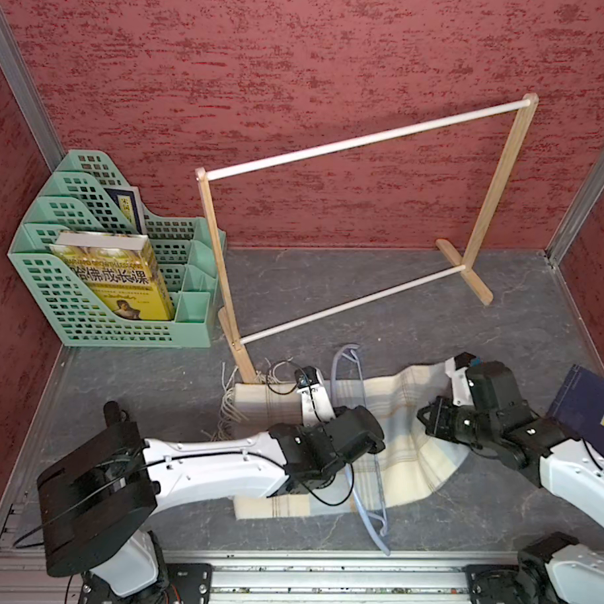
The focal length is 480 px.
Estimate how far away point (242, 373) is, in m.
0.993
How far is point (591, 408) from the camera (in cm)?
95.5
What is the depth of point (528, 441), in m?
0.607
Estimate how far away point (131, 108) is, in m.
0.966
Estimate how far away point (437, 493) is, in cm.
83.3
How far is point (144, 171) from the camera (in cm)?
109.1
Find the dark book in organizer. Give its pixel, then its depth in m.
(129, 197), 1.103 m
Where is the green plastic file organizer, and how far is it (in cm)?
(105, 271), 90.1 cm
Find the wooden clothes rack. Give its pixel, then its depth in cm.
(466, 261), 116.2 cm
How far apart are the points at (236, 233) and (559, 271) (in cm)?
85.8
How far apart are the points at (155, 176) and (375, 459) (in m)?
0.777
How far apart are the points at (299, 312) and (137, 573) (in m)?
0.621
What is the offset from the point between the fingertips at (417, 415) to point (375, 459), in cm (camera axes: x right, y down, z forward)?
-7.4, 8.4, 1.3
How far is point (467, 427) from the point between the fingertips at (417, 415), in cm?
14.3
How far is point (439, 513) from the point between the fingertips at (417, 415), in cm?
16.9
